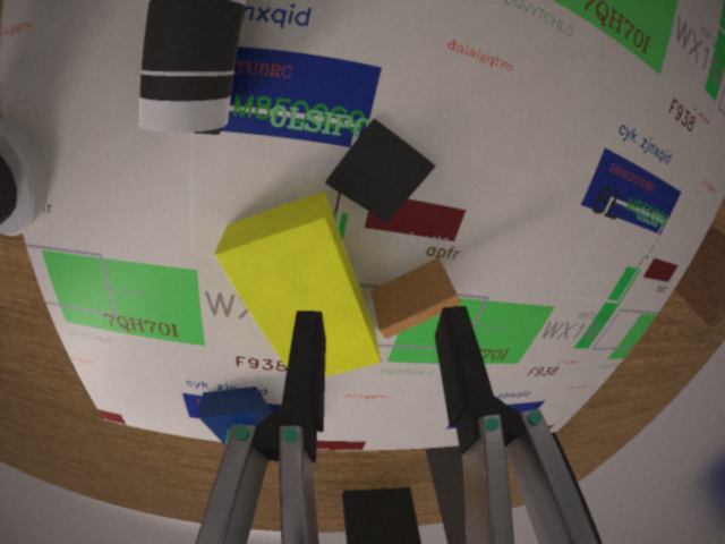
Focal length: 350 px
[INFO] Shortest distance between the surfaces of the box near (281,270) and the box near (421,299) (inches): 0.3 inches
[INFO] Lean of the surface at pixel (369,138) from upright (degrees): 89°
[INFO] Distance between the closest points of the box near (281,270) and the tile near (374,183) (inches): 0.2 inches
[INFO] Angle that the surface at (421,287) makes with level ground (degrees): 90°
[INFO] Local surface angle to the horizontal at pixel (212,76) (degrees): 51°
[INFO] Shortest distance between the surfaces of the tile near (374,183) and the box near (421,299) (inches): 1.8 inches
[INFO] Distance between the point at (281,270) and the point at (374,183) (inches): 3.1 inches
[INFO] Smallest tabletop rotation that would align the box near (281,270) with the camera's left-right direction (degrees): 74°
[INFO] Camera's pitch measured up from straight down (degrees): 36°
